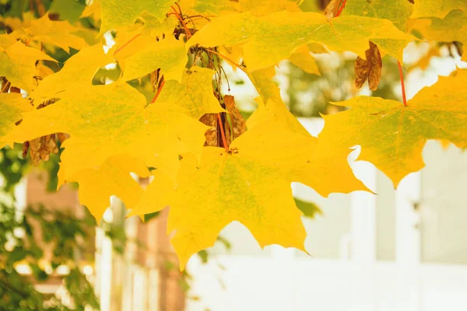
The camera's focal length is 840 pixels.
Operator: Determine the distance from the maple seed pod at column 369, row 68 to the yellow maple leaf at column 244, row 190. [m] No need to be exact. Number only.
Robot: 0.14
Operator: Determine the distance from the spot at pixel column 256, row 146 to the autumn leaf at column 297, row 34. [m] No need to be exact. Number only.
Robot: 0.10
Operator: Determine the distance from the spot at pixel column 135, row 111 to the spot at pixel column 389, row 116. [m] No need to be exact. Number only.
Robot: 0.18
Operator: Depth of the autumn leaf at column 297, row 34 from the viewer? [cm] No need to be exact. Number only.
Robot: 53
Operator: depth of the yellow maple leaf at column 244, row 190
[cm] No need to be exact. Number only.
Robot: 60
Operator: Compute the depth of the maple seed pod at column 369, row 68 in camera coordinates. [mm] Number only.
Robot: 640
